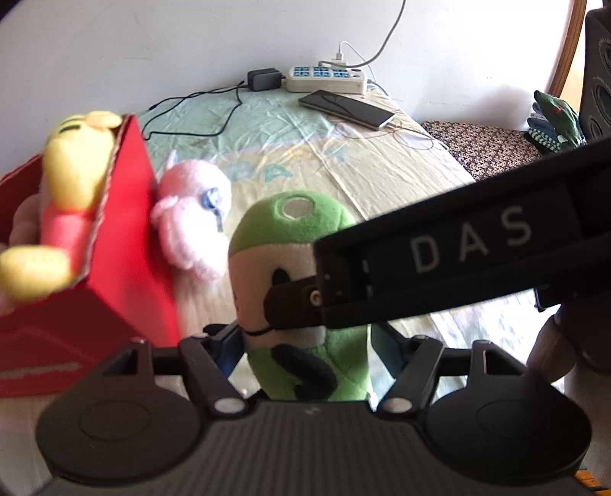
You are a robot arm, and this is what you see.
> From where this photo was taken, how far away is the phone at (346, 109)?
451 mm
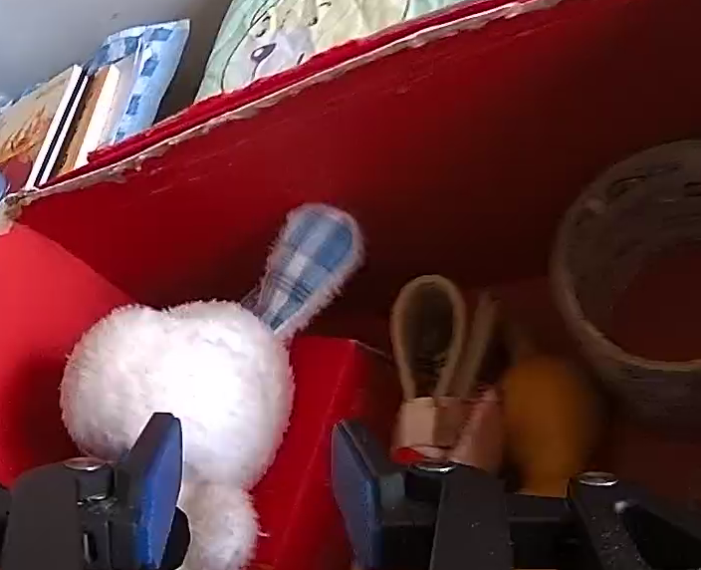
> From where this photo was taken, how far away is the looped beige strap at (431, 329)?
259 mm
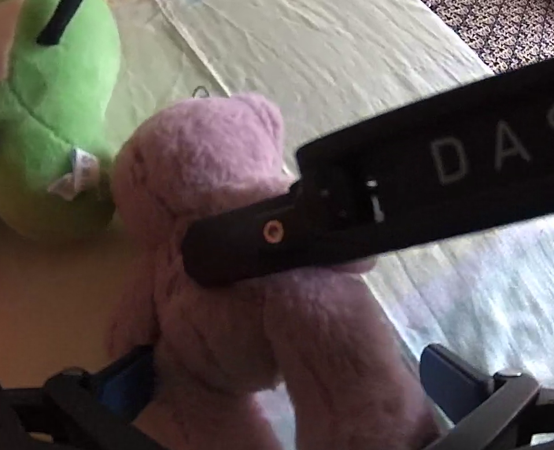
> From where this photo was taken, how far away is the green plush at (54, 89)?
143 mm
